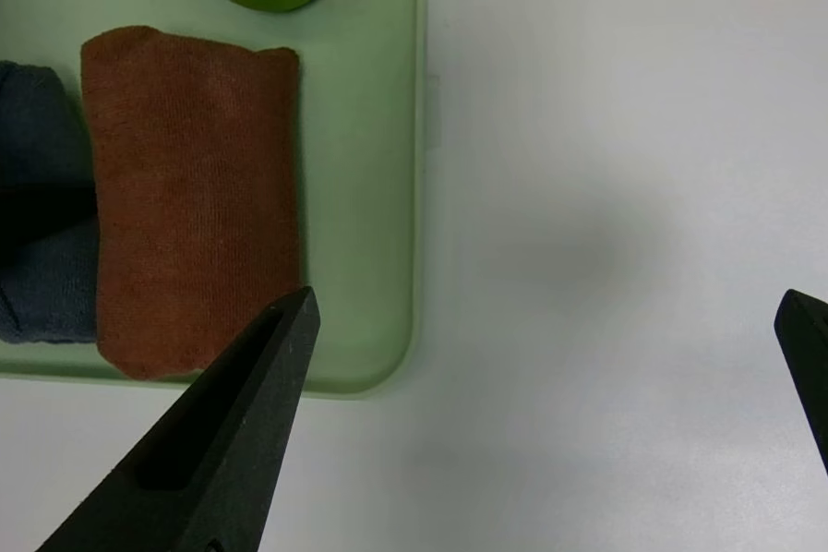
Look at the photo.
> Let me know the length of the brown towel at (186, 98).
5.2 inches
